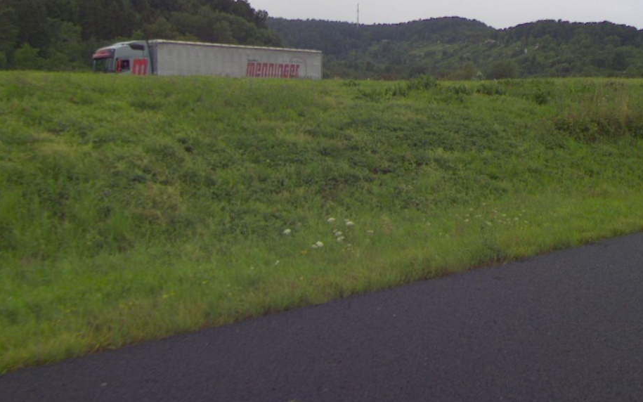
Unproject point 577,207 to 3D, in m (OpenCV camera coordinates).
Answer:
(3.78, 0.08, 10.36)

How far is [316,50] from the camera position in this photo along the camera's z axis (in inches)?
1903

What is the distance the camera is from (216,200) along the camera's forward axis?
945cm

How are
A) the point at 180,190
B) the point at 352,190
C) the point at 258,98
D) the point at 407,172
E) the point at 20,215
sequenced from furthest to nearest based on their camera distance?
1. the point at 258,98
2. the point at 407,172
3. the point at 352,190
4. the point at 180,190
5. the point at 20,215

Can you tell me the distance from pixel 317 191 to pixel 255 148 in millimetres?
1549

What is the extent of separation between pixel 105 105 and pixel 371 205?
19.7ft

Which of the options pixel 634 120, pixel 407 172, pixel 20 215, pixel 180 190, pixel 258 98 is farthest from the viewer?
pixel 634 120

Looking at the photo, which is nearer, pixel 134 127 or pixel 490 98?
pixel 134 127

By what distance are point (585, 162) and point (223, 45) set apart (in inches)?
1224

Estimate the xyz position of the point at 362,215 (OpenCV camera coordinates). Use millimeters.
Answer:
(584, 181, 9925)

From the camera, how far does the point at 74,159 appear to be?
9137mm

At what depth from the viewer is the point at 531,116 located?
17.7m

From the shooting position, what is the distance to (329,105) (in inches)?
648

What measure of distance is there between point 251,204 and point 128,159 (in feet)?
6.11

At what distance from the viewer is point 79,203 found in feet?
27.1

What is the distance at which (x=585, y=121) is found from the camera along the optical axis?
57.7 ft

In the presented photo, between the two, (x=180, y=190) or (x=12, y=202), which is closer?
(x=12, y=202)

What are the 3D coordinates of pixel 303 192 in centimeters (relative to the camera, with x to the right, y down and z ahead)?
(-25, -13, 1031)

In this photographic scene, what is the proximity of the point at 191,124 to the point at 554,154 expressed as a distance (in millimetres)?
7862

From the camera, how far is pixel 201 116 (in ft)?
43.2

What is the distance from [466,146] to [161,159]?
6665mm

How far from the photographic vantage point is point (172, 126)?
1200 cm
